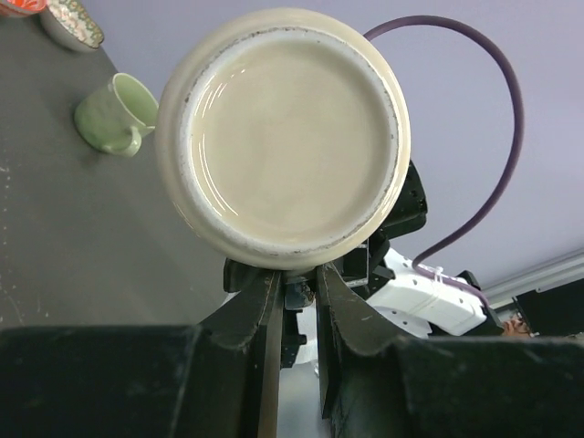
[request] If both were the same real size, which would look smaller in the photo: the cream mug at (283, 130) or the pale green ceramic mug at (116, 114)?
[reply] The pale green ceramic mug
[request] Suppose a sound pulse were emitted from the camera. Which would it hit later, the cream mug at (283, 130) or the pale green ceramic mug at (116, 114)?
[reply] The pale green ceramic mug
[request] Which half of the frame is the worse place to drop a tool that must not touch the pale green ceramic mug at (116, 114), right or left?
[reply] Left
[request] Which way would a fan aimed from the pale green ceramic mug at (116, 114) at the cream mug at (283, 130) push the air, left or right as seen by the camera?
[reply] Right
